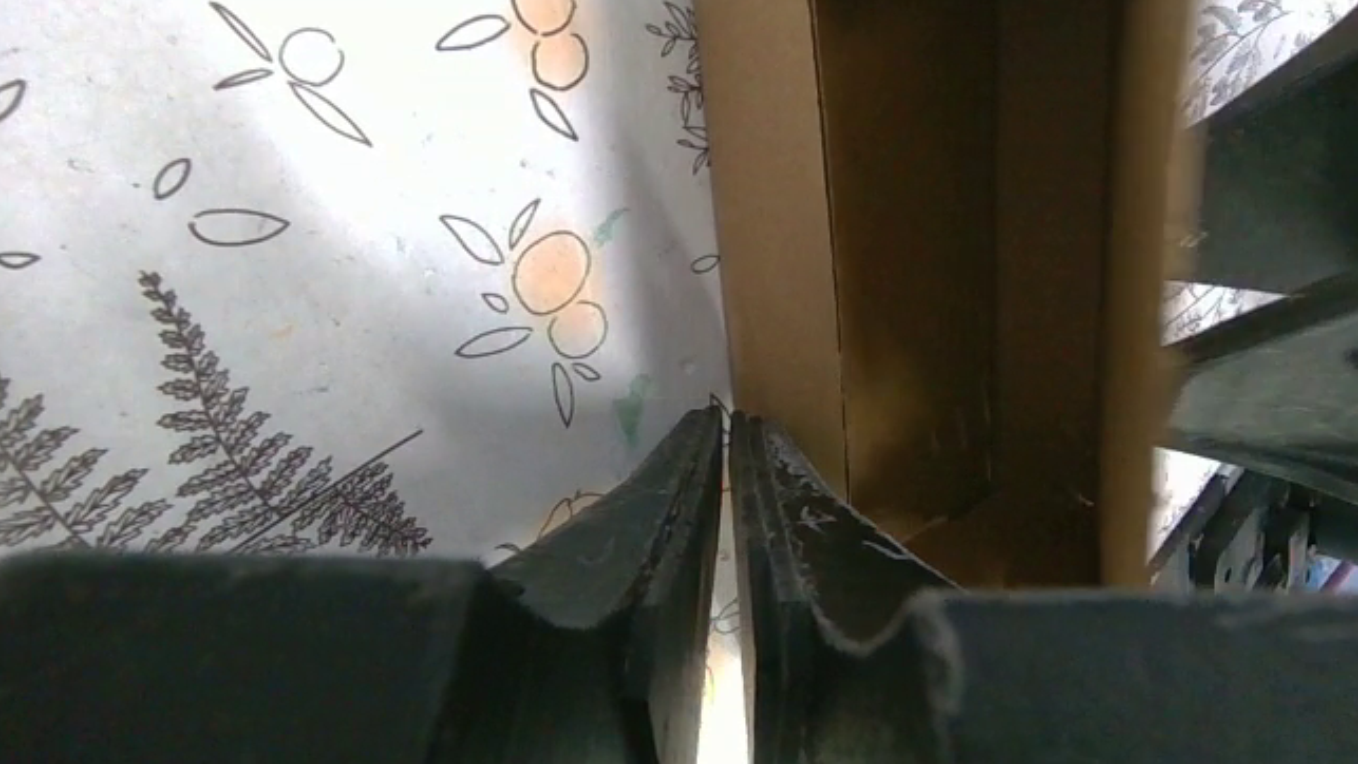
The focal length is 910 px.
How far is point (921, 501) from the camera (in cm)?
19.7
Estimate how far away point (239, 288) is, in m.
0.10
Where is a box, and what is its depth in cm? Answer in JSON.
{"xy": [945, 22], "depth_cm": 16.8}
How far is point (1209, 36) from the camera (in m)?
0.26
